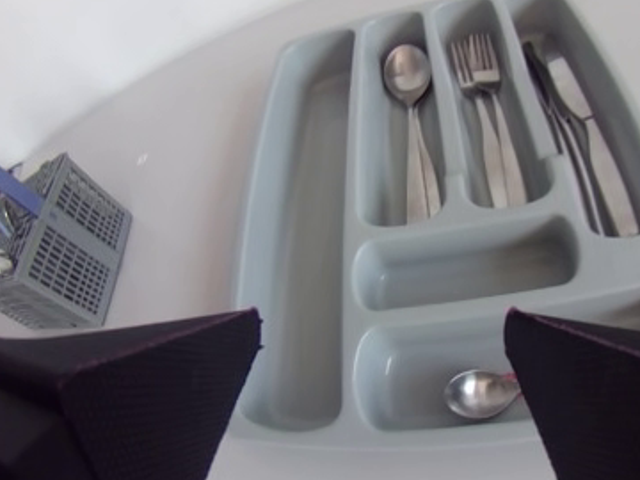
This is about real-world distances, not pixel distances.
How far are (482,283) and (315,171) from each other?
18.0 centimetres

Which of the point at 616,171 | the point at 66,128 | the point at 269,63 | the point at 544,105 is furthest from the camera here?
the point at 66,128

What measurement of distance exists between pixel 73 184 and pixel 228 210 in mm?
179

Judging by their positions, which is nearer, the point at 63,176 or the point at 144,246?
the point at 63,176

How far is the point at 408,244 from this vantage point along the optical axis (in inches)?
9.04

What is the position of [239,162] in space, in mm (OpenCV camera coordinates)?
(-85, -78, 407)

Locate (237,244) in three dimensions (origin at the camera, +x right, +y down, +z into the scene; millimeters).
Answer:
(-58, 3, 279)

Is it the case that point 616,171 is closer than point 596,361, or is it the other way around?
point 596,361

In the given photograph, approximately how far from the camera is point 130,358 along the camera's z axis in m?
0.058

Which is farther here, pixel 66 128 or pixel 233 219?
pixel 66 128

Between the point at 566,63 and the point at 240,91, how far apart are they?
37.9 cm

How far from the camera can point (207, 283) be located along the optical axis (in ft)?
1.126

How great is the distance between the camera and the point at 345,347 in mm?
216

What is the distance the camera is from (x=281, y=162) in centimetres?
33.6

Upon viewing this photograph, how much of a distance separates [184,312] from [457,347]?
23.4 centimetres

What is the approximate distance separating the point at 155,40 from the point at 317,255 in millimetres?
600

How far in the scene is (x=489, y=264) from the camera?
0.228 metres

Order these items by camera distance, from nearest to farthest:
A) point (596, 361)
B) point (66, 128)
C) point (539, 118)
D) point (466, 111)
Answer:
point (596, 361) < point (539, 118) < point (466, 111) < point (66, 128)

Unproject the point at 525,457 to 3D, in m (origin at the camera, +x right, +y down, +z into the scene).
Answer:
(0.106, 0.123, 0.178)

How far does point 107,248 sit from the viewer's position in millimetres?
402

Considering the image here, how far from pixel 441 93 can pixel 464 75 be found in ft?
0.147

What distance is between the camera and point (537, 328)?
0.078 meters

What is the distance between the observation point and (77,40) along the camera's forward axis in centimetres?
62.8
